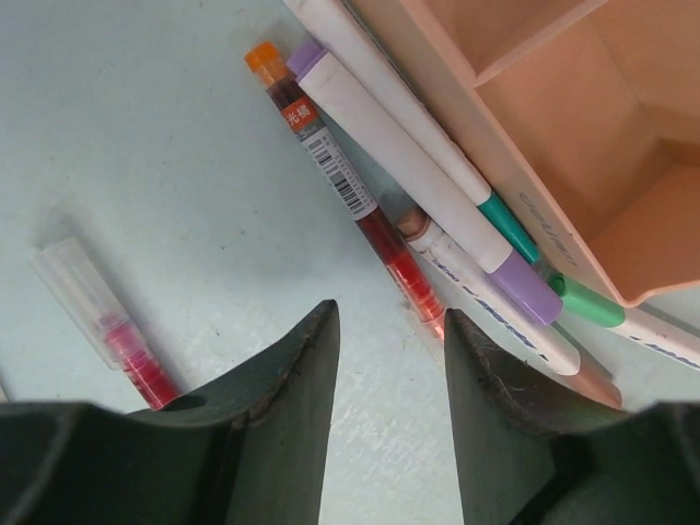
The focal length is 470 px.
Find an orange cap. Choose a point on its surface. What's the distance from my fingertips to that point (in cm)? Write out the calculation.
Where the fingertips would meet: pixel (389, 320), depth ≈ 14.9 cm
Orange cap: pixel (264, 60), depth ≈ 13.5 cm
Ahead = object depth - fingertip depth = 13.5 - 14.9 = -1.4 cm
Right of the fingertips ≈ -3.6 cm
Down from the fingertips ≈ -7.6 cm
Straight-line distance = √(ahead² + right² + down²) = √((-1.4)² + (-3.6)² + (-7.6)²) = 8.5 cm
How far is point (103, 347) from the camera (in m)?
0.15
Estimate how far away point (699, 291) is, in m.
0.20
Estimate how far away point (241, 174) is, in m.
0.15
